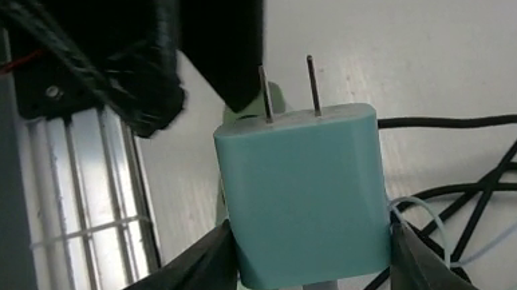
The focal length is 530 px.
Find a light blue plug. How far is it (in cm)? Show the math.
Pixel: (302, 174)
Edge pixels: (228, 208), (383, 186)
Apparent size = √((383 − 228)² + (208 − 186)²) = 157 px
Physical size ≈ 4.0 cm
Distance = focal length × physical size / apparent size = 530 × 4.0 / 157 = 13.5 cm
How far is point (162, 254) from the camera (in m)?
0.421
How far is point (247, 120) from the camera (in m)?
0.145
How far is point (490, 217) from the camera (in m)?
0.420
